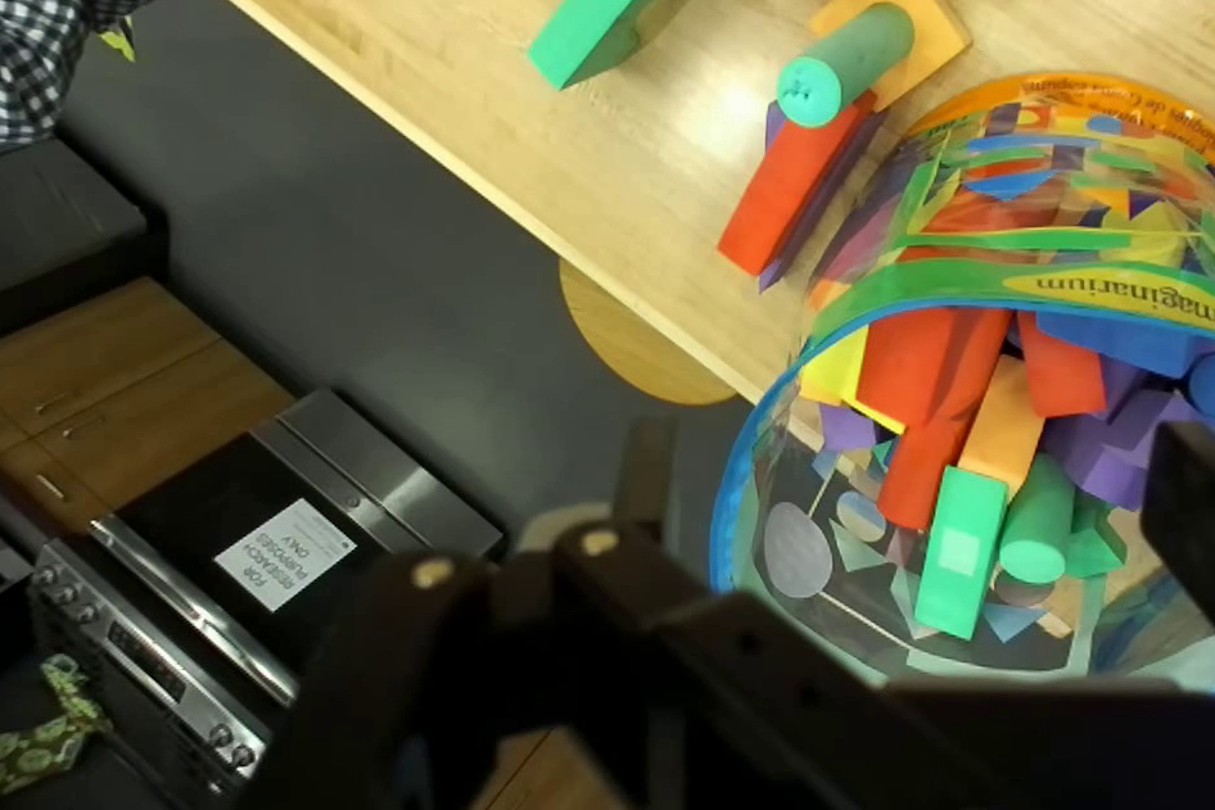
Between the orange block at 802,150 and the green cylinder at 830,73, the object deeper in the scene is the orange block.
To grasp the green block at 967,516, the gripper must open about 0.039 meters.
